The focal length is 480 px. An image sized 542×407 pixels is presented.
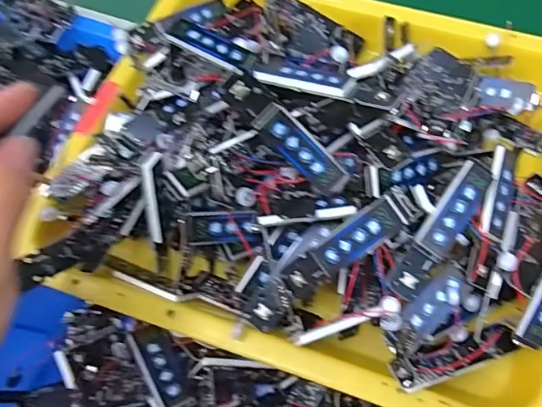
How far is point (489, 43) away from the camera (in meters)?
0.311

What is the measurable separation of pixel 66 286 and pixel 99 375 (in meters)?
0.069

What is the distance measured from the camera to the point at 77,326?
0.348 meters

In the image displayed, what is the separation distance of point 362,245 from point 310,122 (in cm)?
6.9

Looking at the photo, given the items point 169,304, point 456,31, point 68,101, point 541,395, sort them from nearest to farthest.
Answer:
point 541,395
point 169,304
point 456,31
point 68,101

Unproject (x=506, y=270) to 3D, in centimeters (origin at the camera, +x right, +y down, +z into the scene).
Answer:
(12.0, 3.4, 22.7)

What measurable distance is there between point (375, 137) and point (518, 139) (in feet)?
0.398

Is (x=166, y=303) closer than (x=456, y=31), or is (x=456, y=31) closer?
(x=166, y=303)

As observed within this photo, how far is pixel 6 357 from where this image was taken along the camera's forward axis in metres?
0.340

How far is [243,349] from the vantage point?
0.262m

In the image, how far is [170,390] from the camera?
271 mm

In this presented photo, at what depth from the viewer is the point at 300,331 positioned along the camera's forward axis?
0.793 feet

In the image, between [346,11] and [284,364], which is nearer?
[284,364]

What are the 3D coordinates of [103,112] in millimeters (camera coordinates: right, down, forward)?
(-111, -63, 350)

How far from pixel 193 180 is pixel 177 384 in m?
0.112

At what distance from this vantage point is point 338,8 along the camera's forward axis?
355mm

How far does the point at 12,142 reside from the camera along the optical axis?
22.6 centimetres

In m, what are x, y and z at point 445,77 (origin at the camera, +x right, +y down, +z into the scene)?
(0.108, -0.078, 0.280)

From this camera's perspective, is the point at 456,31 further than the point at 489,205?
Yes

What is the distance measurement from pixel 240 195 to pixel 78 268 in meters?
0.119

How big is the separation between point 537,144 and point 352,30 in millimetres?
159

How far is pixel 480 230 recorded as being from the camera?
0.232 metres

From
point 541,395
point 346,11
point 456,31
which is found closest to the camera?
point 541,395
